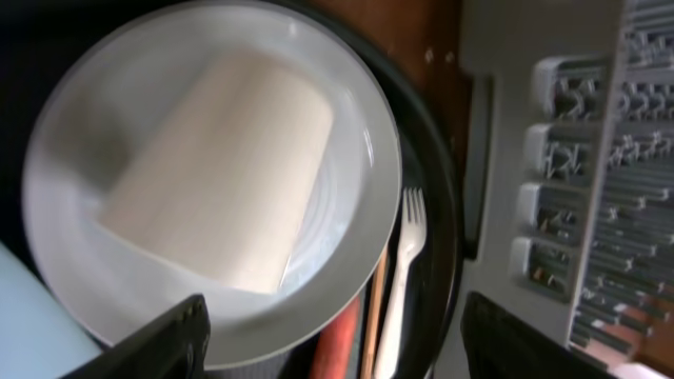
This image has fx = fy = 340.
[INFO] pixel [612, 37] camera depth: 0.186 metres
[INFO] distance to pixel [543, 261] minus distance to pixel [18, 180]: 0.097 metres
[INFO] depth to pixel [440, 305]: 0.289 metres
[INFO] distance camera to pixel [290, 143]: 0.132 metres
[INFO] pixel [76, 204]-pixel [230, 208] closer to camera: Pixel [230, 208]
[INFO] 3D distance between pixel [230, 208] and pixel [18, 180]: 0.100 metres
